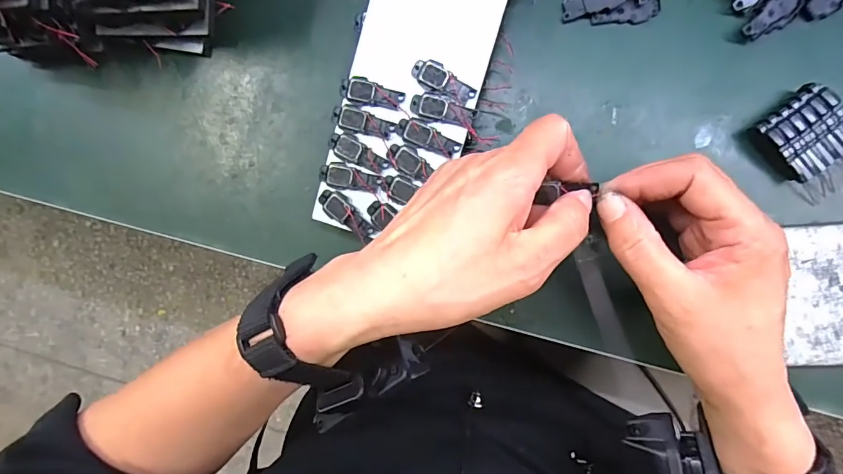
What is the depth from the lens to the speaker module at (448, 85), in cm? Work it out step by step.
Opposite edges: (413, 65), (476, 96)
Real span across the line of sight ≈ 4.2 cm
Apparent span = √((476 - 413)² + (96 - 65)²) = 70 px
Focal length ≈ 440 px
Depth = focal length · real span / apparent span = 440 · 4.2 / 70 = 26.4 cm
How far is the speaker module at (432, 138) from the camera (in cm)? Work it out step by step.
Opposite edges: (397, 124), (459, 151)
Real span across the line of sight ≈ 4.0 cm
Apparent span = √((459 - 397)² + (151 - 124)²) = 68 px
Depth = focal length · real span / apparent span = 440 · 4.0 / 68 = 25.9 cm
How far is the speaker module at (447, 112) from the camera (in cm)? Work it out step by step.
Opposite edges: (411, 100), (473, 119)
Real span across the line of sight ≈ 3.9 cm
Apparent span = √((473 - 411)² + (119 - 100)²) = 65 px
Depth = focal length · real span / apparent span = 440 · 3.9 / 65 = 26.4 cm
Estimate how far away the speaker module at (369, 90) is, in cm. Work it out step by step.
Opposite edges: (342, 84), (403, 101)
Real span across the line of sight ≈ 3.9 cm
Apparent span = √((403 - 342)² + (101 - 84)²) = 63 px
Depth = focal length · real span / apparent span = 440 · 3.9 / 63 = 27.2 cm
